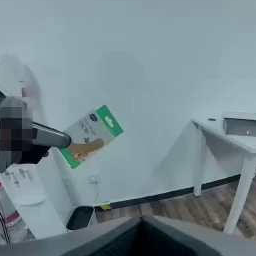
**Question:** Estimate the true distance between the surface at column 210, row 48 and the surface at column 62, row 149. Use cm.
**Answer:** ~110 centimetres

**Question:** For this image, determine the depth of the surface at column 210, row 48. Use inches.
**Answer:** ~35 inches

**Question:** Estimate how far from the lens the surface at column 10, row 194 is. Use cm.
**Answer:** ~74 centimetres

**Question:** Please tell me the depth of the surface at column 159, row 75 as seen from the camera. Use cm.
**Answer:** ~92 centimetres

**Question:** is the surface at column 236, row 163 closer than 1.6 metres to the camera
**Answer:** yes

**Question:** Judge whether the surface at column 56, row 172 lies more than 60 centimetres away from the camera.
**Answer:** yes

